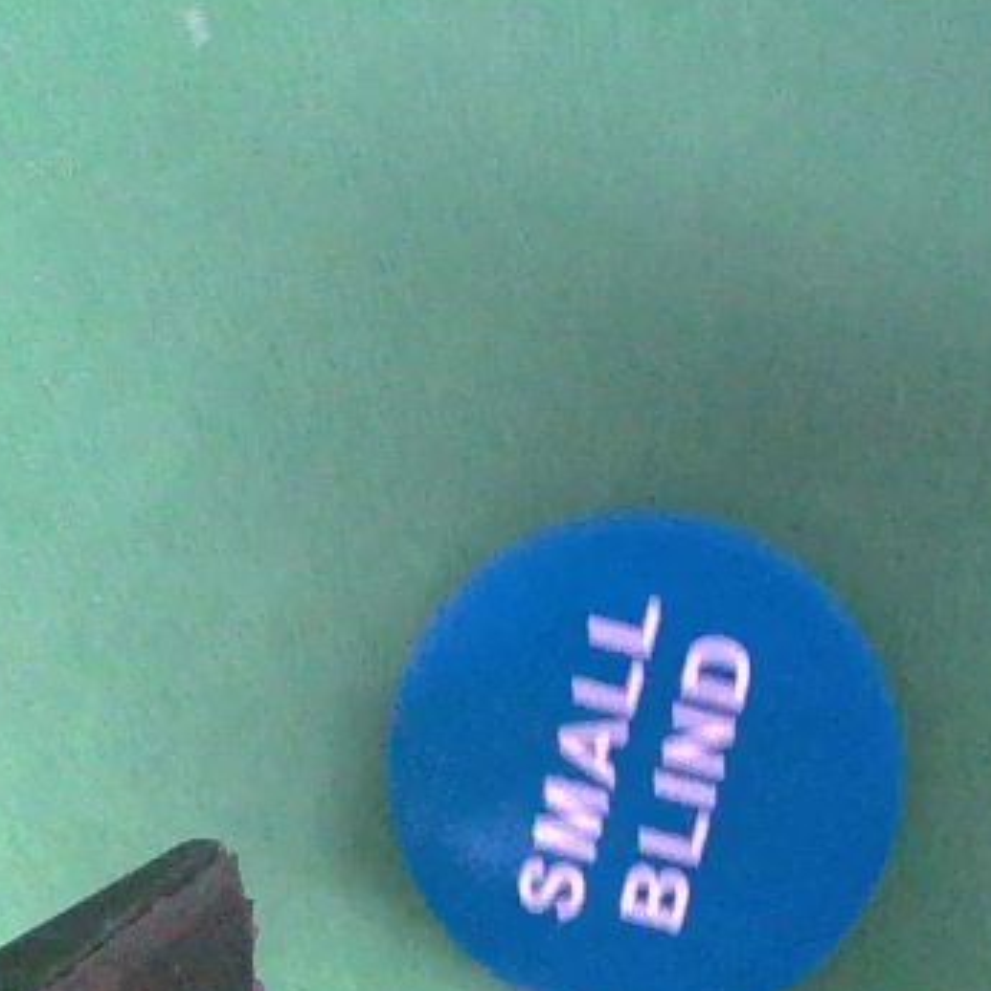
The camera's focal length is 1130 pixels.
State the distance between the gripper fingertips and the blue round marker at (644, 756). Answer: 0.6 in
